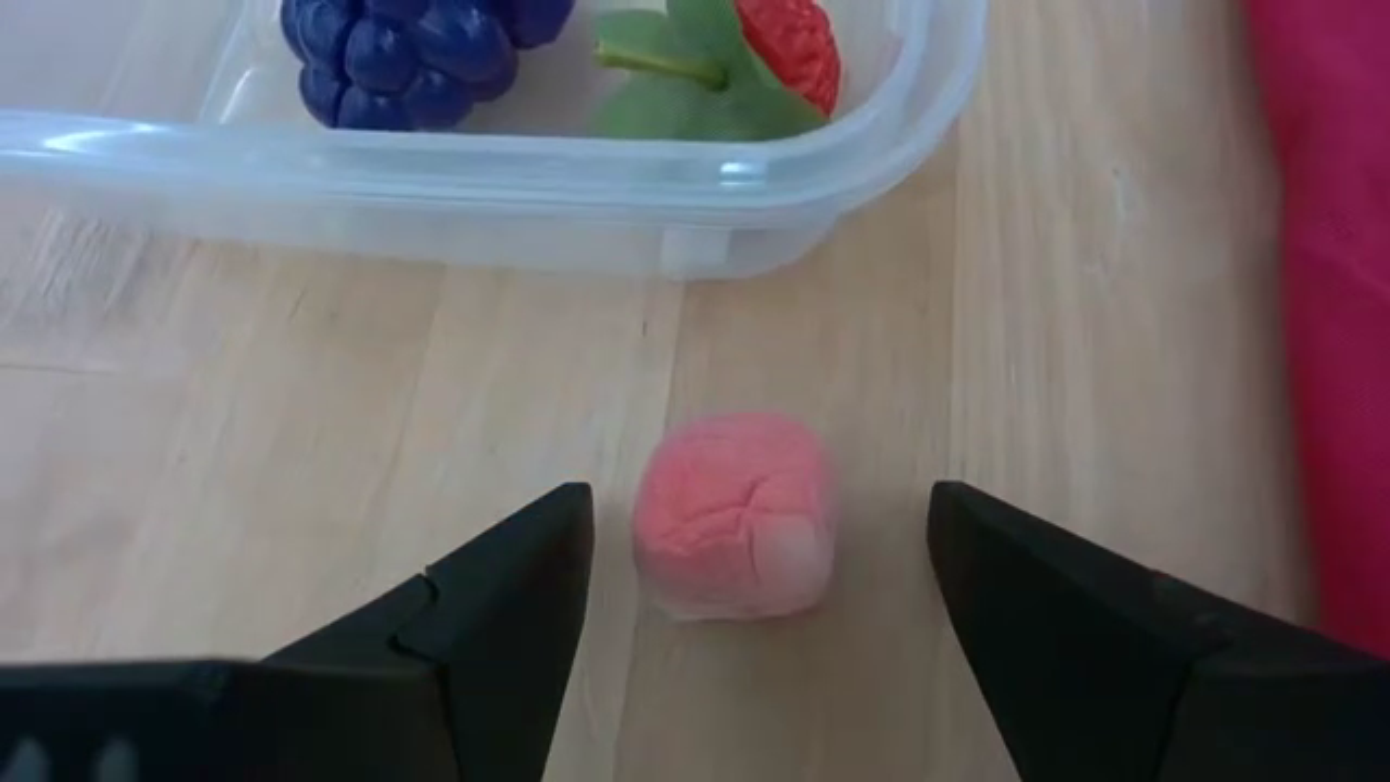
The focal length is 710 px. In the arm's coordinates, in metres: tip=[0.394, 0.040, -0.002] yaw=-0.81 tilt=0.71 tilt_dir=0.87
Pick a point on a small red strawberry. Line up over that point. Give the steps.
Small red strawberry: pixel (798, 42)
Where the gripper would land: (765, 520)
Gap right in the image ≈ 0.008 m
Gap up in the image ≈ 0.069 m
Image right, in the arm's axes = (cos(yaw), sin(yaw)) = (cos(-0.81), sin(-0.81)) = (0.689, -0.724)
Image up, in the arm's axes = (-sin(yaw), cos(yaw)) = (0.724, 0.689)
Move = gap right × image right + gap up × image up = 0.008 × (0.689, -0.724) + 0.069 × (0.724, 0.689) = (0.055, 0.042) m
Goal = tip + move = (0.394, 0.040) + (0.055, 0.042) = (0.449, 0.082) m
Length of the move = √(0.055² + 0.042²) = 0.069 m
Lined up already (within 0.02 m)? 0.069 ≥ 0.02, so no
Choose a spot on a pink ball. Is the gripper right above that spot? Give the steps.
Pink ball: pixel (735, 522)
Where the gripper would land: (765, 520)
Gap right in the image ≈ -0.004 m
Gap up in the image ≈ -0.004 m
Image right, in the arm's axes = (cos(yaw), sin(yaw)) = (cos(-0.81), sin(-0.81)) = (0.689, -0.724)
Image up, in the arm's axes = (-sin(yaw), cos(yaw)) = (0.724, 0.689)
Move = gap right × image right + gap up × image up = -0.004 × (0.689, -0.724) + (-0.004) × (0.724, 0.689) = (-0.006, 0.000) m
Goal = tip + move = (0.394, 0.040) + (-0.006, 0.000) = (0.388, 0.040) m
Length of the move = √((-0.006)² + 0.000²) = 0.006 m
Lined up (within 0.02 m)? 0.006 < 0.02, so yes
